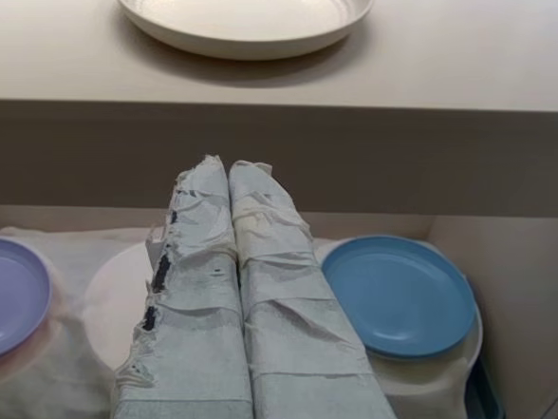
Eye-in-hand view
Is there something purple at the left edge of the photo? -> Yes, a round purple dish.
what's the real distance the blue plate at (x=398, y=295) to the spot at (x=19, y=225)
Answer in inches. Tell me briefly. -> Around 22.1 in.
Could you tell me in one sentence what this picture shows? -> Two gripper fingers wrapped in worn, pale tape reach toward a light-coloured shelf or ledge, with round plates or dishes above and below it.
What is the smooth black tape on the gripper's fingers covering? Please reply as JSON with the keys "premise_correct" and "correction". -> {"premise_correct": false, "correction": "The wrapping on the fingers is pale grey-white and wrinkled with frayed edges, not smooth and black."}
